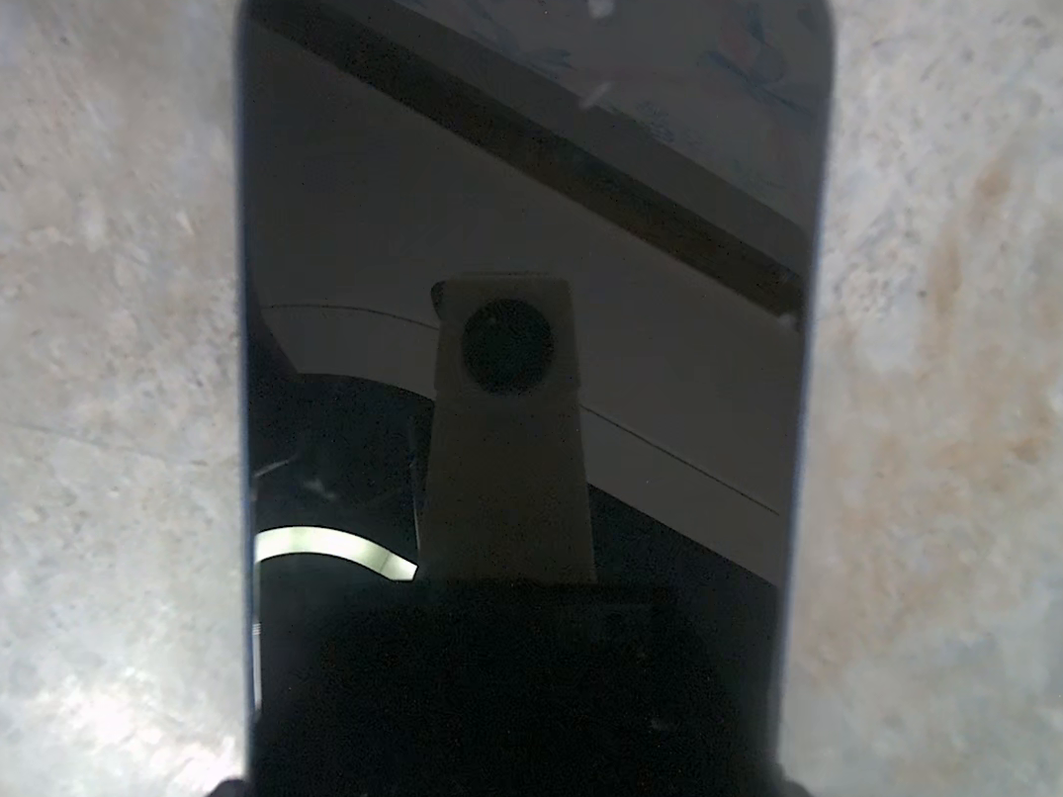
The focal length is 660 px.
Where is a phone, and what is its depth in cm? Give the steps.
Pixel: (534, 114)
Opposite edges: (247, 479), (795, 479)
Size in pixels = 795 - 247 = 548 px
True size ≈ 7.0 cm
Distance = focal length × true size / size in pixels = 660 × 7.0 / 548 = 8.4 cm
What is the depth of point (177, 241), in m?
0.090
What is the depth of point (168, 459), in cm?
9.2
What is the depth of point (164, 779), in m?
0.097
